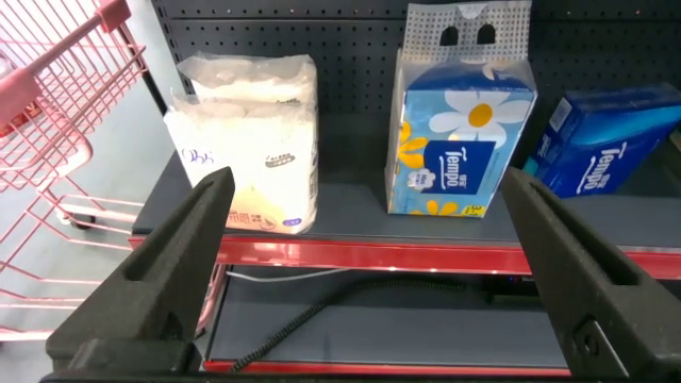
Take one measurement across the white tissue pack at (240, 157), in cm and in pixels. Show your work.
True size: about 22.5 cm
Endpoints: (240, 57), (240, 228)
Size in the image = 228 - 57 = 171 px
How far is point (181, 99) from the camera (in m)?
0.392
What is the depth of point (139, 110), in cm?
145.2
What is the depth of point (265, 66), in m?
0.449
